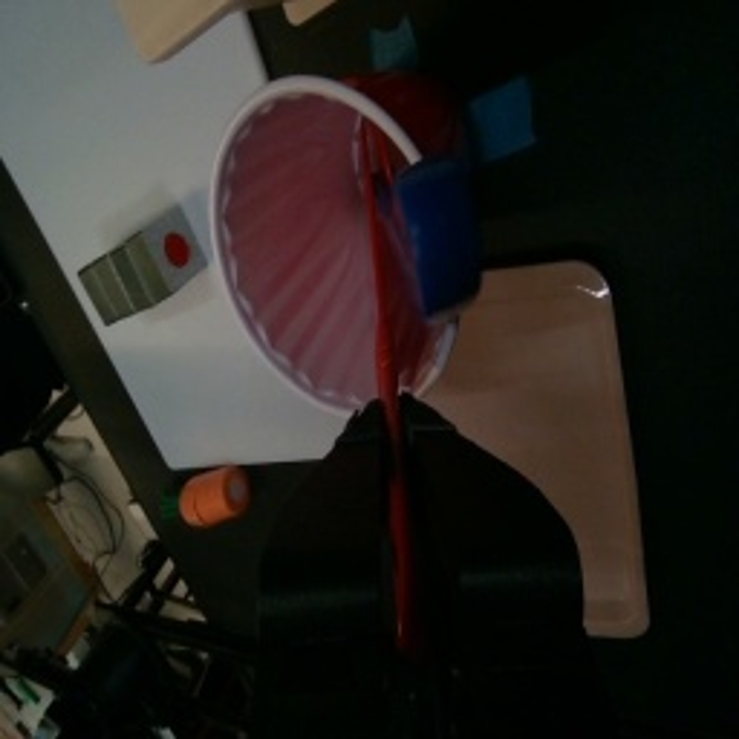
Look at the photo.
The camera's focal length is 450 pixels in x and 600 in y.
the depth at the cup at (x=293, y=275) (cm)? It's about 22.3 centimeters away.
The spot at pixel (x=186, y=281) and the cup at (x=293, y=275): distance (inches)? Just about 5.9 inches.
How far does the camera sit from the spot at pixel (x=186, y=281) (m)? 0.334 meters.
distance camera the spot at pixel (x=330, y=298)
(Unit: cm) Depth: 22.9 centimeters.
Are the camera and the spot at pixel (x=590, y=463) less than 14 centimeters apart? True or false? False.
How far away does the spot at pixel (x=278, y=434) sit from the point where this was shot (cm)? Around 40.0 centimeters.
